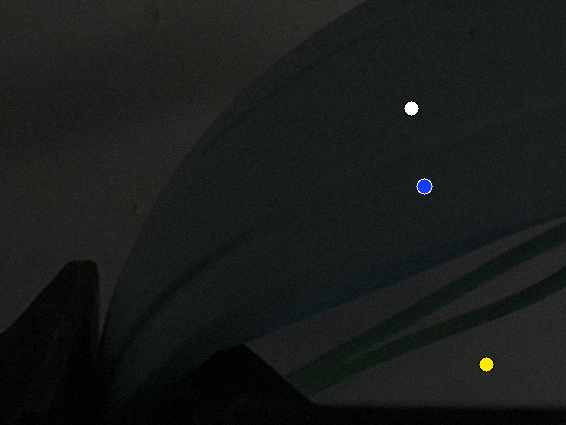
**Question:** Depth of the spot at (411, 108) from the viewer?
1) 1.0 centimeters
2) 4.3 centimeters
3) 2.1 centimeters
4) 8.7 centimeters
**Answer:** 4) 8.7 centimeters

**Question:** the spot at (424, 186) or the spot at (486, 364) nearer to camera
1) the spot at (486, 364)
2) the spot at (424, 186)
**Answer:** 2) the spot at (424, 186)

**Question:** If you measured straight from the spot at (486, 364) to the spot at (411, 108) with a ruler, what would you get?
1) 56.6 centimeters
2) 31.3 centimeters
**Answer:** 2) 31.3 centimeters

